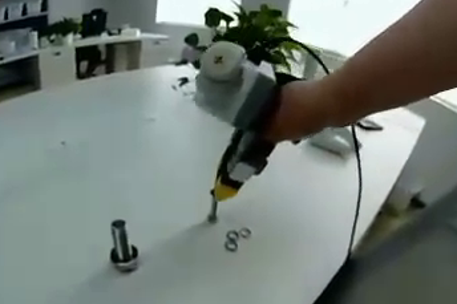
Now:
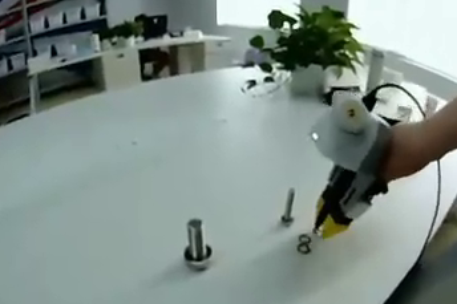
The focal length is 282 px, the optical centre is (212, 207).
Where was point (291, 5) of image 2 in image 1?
[230, 4]
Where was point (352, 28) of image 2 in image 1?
[290, 27]
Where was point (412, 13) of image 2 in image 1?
[354, 15]
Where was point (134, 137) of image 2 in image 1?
[64, 138]
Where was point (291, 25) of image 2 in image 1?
[227, 24]
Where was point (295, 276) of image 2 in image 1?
[223, 274]
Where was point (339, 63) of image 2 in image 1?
[273, 61]
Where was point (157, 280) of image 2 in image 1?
[86, 284]
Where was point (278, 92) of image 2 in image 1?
hidden
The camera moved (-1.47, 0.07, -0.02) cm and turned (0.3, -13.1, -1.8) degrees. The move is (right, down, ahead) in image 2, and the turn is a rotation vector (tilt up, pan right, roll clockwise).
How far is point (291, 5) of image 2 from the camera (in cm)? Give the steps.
Same point in image 1: (230, 4)
Lens distortion: too large to triangulate
Depth by eye ≈ 274.0 cm
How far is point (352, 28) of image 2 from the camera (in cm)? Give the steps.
Same point in image 1: (290, 27)
Lens distortion: too large to triangulate
Depth by eye ≈ 76.8 cm
